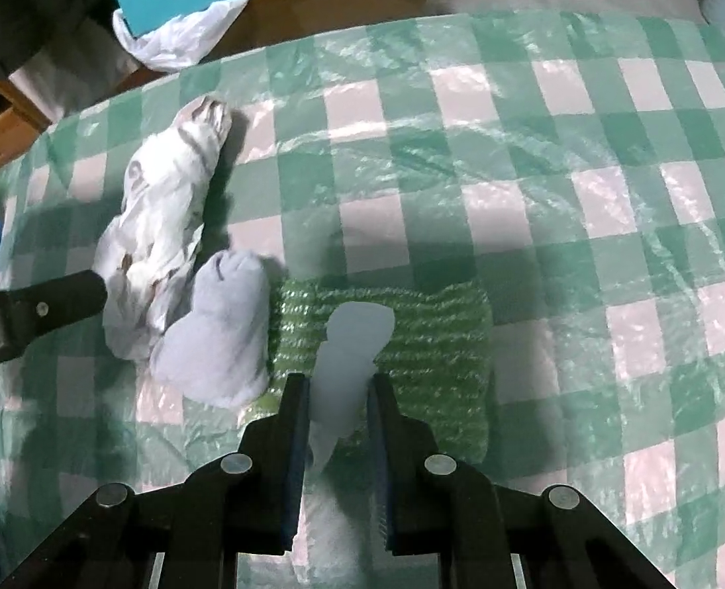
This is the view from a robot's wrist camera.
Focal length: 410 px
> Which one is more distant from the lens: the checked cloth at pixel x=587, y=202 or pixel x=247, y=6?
Pixel x=247, y=6.
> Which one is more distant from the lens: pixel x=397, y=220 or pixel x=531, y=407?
Pixel x=397, y=220.
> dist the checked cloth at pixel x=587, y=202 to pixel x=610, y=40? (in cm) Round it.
12 centimeters.
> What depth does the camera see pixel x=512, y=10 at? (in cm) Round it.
19 centimeters.
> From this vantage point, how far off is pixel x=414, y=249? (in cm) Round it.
19 centimeters.
